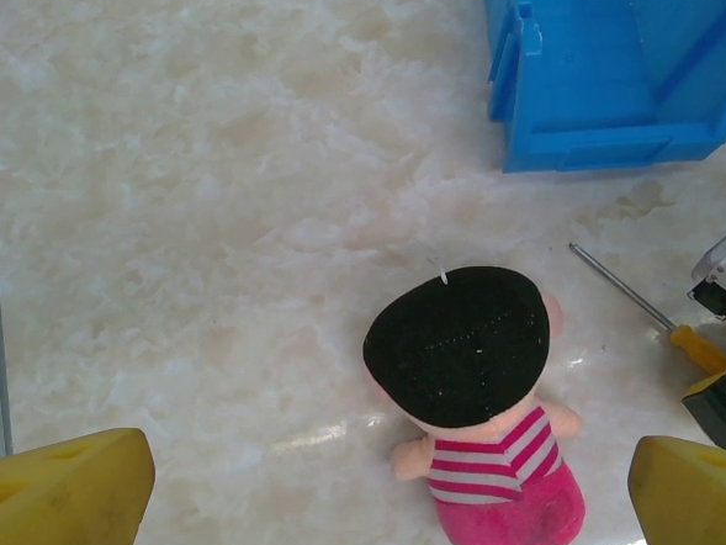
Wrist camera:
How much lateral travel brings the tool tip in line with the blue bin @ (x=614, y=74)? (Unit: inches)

Right by 7.5 in

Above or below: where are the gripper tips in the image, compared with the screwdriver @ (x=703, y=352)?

Below

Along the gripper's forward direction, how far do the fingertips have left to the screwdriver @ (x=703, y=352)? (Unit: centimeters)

Approximately 21.6 cm

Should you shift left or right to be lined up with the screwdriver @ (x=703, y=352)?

Right

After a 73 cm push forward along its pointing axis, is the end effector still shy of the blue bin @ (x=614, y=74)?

No

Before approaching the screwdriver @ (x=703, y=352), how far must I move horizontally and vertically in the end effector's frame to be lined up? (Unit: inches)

Right by 8.7 in and down by 4.8 in

